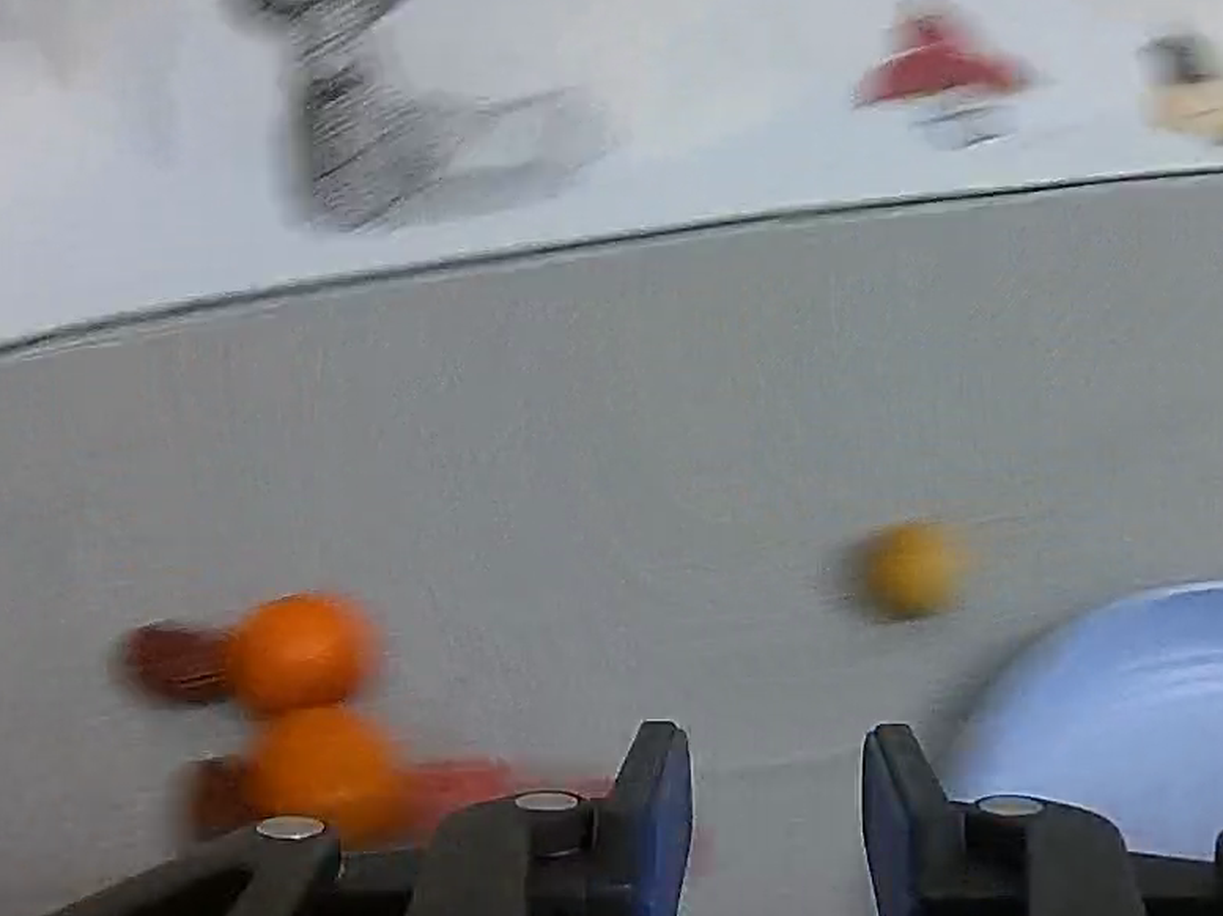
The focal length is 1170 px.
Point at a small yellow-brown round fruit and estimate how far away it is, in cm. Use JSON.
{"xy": [916, 562], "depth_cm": 34.5}
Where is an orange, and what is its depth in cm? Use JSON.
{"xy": [296, 649], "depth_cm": 28.0}
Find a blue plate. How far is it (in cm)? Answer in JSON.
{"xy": [1179, 712], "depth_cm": 33.2}
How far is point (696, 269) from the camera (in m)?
0.429
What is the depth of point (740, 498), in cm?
37.1
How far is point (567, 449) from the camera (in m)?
0.372
